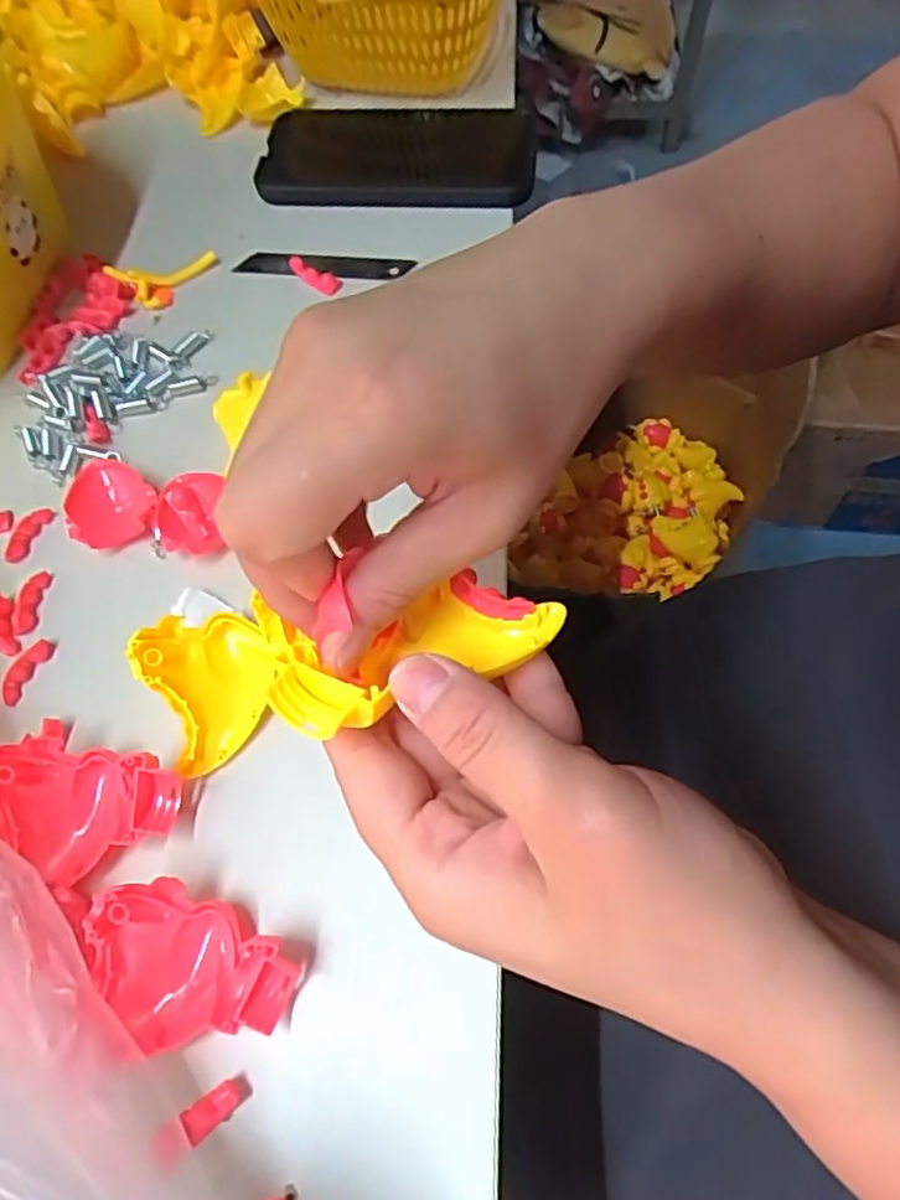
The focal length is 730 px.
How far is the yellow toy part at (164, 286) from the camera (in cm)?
40.7
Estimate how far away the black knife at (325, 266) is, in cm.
40.7
